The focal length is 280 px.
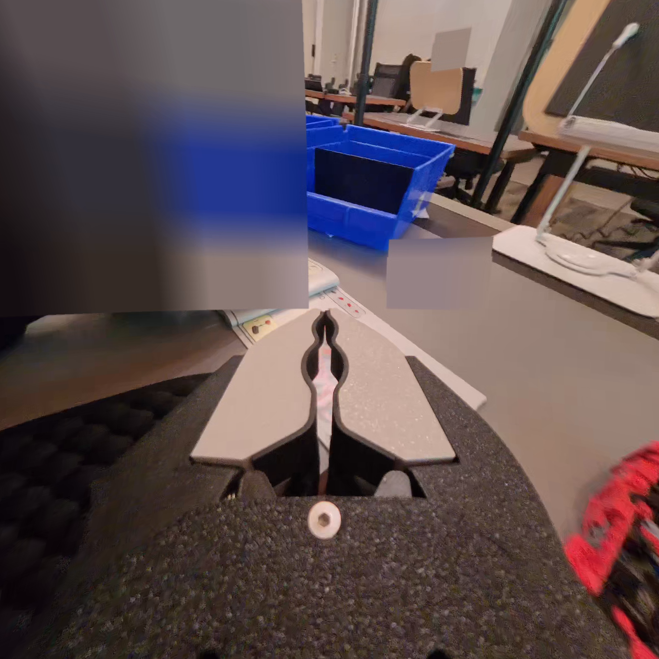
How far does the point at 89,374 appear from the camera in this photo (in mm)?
200

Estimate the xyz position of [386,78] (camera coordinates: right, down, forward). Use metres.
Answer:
(0.584, -2.581, 2.842)

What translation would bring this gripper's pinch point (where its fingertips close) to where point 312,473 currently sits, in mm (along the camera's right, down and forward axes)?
(-8, 94, 20)

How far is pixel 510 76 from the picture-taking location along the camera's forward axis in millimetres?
3911

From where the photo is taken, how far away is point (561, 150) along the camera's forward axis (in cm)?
123.0

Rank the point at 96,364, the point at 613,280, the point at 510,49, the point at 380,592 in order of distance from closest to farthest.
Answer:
the point at 380,592, the point at 96,364, the point at 613,280, the point at 510,49

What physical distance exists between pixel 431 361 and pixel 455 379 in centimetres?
2.5

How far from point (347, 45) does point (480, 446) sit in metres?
6.638

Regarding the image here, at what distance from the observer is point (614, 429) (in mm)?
211

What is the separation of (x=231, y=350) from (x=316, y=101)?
280.4 centimetres

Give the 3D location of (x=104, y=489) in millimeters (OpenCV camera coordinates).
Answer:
(-109, 77, 134)

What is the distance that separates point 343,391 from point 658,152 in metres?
0.464

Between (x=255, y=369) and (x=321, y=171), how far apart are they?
478 millimetres

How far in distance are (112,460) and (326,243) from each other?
328 millimetres

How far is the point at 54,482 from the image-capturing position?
13.3cm

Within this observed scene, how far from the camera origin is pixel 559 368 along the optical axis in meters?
0.254

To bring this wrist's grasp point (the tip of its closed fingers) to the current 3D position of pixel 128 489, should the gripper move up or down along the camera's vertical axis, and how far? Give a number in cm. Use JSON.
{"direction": "down", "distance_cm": 4.2}

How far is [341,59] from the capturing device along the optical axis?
4719 mm

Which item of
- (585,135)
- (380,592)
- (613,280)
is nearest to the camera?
(380,592)

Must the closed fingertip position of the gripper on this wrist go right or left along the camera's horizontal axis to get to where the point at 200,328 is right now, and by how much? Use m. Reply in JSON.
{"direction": "left", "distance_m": 0.112}

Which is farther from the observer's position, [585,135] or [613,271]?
[613,271]

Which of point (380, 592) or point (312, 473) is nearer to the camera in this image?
point (380, 592)

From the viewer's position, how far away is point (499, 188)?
171.1 cm

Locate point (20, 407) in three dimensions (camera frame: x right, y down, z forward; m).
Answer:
(-0.198, 0.050, 0.177)

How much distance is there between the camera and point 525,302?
1.085 feet

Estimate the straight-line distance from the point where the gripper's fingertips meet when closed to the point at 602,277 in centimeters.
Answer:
46.6

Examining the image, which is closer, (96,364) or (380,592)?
(380,592)
